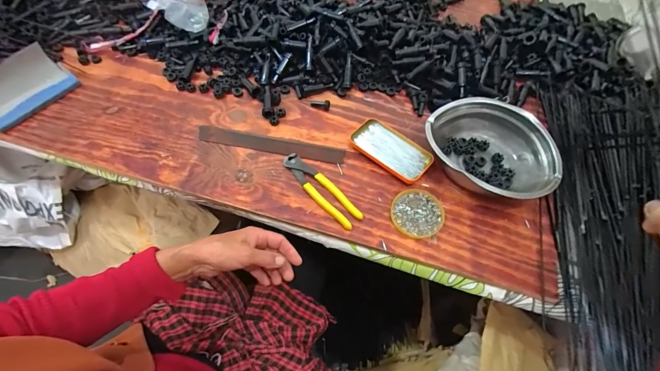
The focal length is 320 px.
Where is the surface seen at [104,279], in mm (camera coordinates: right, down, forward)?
(-280, 116, 387)

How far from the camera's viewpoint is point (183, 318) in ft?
1.789

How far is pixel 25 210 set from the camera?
0.858 metres

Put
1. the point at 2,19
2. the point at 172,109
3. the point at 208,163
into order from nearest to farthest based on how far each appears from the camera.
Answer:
1. the point at 208,163
2. the point at 172,109
3. the point at 2,19

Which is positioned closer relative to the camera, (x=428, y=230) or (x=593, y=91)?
(x=428, y=230)

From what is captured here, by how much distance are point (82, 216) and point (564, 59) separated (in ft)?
4.539

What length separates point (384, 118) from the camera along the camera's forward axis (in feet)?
2.106

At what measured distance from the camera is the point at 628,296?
0.460m

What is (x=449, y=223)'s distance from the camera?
1.713ft

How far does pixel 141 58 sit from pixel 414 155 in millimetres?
630

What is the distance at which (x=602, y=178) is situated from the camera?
551 mm

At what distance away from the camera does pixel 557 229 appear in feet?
1.739

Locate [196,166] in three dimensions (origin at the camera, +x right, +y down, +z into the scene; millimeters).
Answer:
(-238, -34, 563)

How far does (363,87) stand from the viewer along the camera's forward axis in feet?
2.211

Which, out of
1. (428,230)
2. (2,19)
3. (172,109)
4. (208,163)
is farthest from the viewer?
(2,19)

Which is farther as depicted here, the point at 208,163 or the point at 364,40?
the point at 364,40

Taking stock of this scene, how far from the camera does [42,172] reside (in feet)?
2.867

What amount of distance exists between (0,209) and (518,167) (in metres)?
1.309

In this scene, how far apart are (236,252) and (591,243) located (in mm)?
544

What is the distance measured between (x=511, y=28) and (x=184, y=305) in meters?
0.906

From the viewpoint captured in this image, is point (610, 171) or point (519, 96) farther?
point (519, 96)

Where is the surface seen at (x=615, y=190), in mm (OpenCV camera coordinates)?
(470, 8, 535)

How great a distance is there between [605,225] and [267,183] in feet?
1.816
